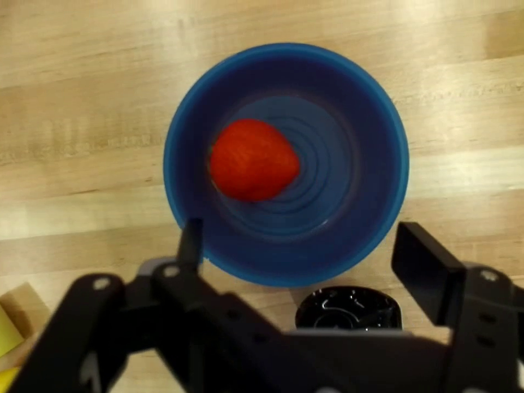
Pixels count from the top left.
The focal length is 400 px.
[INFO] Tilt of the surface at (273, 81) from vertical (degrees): 21
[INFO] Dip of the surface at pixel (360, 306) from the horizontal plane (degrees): 18
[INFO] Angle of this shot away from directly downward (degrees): 7
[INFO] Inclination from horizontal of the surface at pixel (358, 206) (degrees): 76
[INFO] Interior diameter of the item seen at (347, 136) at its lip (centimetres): 11.0
